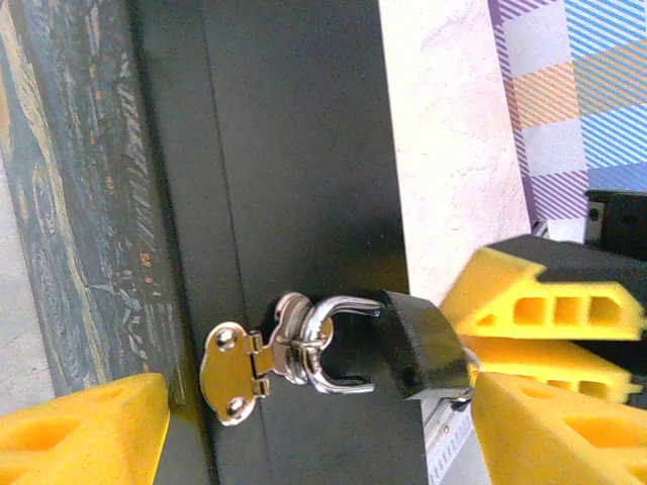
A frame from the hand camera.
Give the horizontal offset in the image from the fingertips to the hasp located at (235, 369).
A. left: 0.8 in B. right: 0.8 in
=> A
